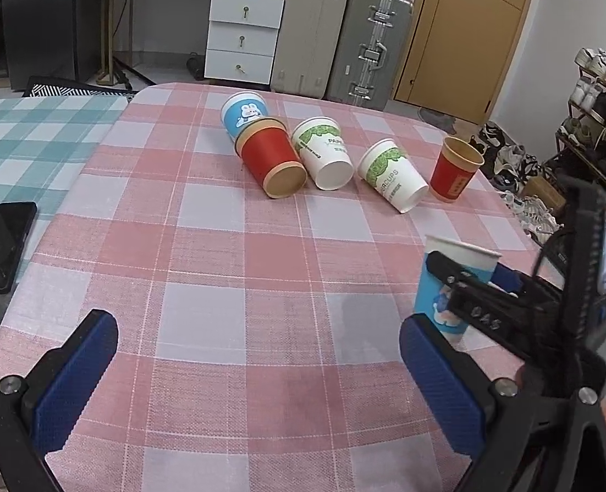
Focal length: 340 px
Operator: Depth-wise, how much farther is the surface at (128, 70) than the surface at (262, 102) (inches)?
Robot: 46.3
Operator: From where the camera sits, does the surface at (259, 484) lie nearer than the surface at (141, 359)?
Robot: yes
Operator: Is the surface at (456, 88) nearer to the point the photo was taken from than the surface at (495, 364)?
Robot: no
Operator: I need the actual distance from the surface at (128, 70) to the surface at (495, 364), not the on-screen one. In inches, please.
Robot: 85.5
